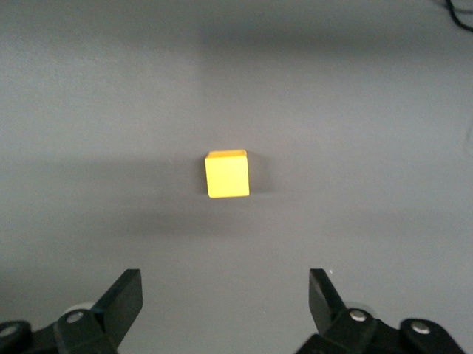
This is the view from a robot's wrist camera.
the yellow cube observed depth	34.9 cm.
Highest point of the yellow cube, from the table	5.1 cm.
